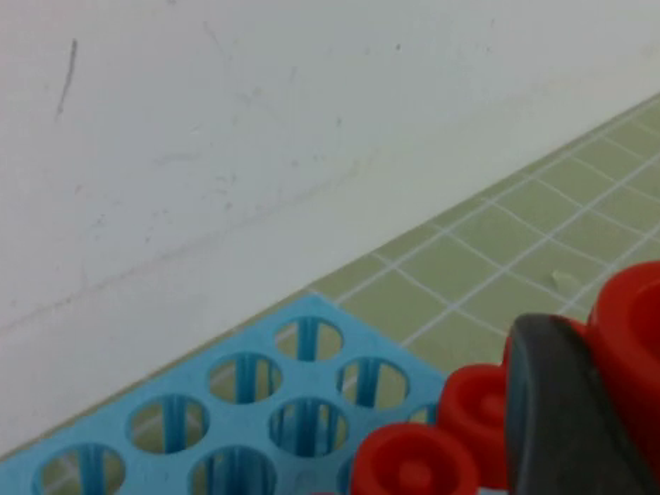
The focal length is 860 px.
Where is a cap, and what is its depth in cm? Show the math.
Position in the image: (409, 459)
Edges: (356, 459), (471, 459)
Size in pixels = 471 - 356 = 115 px
Actual size: about 2.6 cm
Distance = focal length * actual size / size in pixels = 860 * 2.6 / 115 = 19.4 cm
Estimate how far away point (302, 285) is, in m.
0.43
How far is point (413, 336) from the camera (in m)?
0.40
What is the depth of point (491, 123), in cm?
50.6
